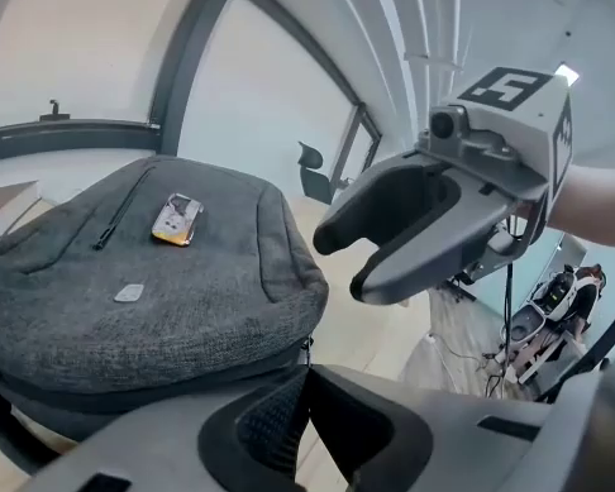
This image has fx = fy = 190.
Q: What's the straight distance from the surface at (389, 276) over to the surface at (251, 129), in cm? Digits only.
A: 115.4
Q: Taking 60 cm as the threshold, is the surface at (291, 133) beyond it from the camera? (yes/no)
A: Yes
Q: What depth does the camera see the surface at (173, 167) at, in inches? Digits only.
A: 9.9
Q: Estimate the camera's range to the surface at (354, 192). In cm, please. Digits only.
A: 13.4
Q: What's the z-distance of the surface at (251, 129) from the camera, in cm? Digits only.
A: 96.5
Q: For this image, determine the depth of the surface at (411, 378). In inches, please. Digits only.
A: 37.5
